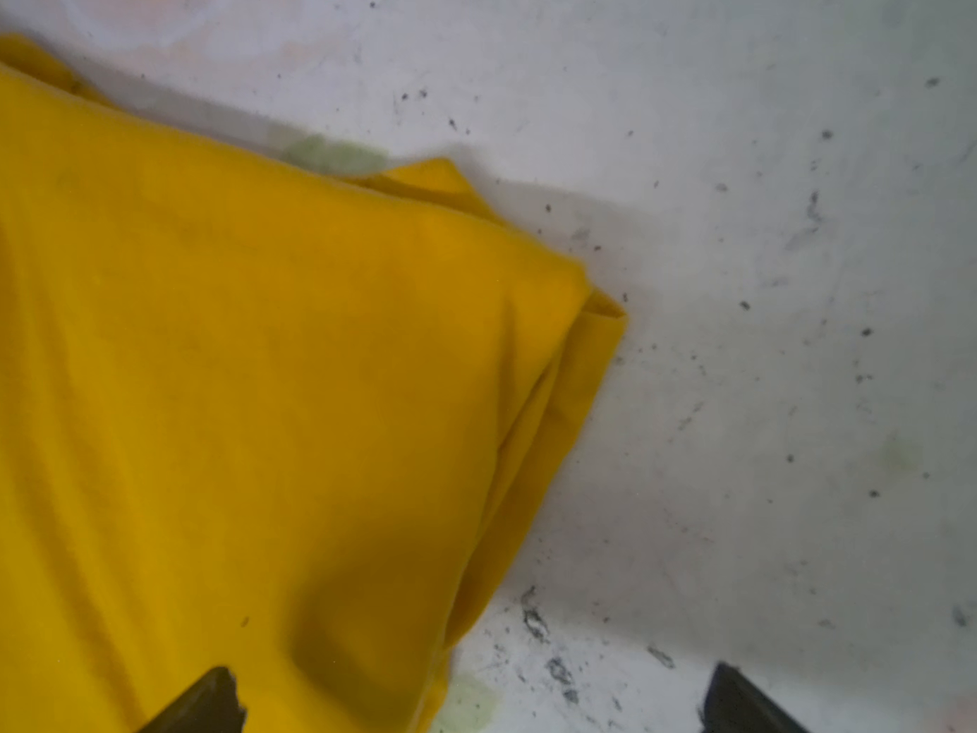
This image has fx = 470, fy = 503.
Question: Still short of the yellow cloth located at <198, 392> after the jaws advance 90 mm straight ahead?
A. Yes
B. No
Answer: B

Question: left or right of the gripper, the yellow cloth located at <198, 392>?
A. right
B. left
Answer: B

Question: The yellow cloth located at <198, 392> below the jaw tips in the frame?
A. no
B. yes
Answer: A

